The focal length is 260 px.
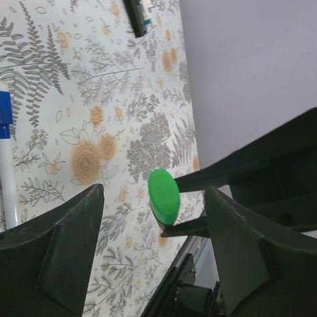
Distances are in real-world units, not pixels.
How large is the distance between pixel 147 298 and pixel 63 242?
33.9 cm

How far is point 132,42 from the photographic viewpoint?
361 mm

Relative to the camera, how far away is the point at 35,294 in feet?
0.225

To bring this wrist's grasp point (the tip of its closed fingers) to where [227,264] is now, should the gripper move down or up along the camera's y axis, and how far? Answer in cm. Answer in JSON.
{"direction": "down", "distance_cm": 2.5}

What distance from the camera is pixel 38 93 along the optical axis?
22.0 cm

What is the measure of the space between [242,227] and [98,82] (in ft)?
0.820

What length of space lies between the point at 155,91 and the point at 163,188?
0.309 meters

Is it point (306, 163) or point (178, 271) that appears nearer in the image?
point (306, 163)

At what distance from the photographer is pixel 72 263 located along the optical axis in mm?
98

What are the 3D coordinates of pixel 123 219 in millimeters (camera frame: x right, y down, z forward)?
(-44, 78, 328)

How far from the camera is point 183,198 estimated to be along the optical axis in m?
0.518

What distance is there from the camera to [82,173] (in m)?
0.265

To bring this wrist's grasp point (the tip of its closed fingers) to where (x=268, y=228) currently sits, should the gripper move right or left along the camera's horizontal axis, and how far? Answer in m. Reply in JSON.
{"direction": "right", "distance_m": 0.039}

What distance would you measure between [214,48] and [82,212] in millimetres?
560

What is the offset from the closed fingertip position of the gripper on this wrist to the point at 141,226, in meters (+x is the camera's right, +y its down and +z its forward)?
(-0.021, 0.077, 0.219)

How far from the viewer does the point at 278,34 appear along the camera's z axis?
52.4cm

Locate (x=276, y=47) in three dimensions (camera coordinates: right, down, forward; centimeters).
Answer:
(24.2, -22.9, 53.1)

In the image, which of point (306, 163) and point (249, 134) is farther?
point (249, 134)

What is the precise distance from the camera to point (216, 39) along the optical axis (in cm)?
57.0

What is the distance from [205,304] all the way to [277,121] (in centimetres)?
39.9

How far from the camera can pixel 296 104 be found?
1.792 ft

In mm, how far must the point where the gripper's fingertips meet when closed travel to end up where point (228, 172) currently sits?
60

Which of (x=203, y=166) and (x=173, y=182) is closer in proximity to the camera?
(x=173, y=182)

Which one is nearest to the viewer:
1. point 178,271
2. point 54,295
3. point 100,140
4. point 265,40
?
point 54,295

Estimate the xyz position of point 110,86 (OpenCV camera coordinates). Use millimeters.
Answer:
(-58, -87, 312)

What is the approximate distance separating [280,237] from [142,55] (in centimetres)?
36.2

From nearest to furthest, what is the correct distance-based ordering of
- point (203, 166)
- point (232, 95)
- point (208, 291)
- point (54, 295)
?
1. point (54, 295)
2. point (208, 291)
3. point (232, 95)
4. point (203, 166)
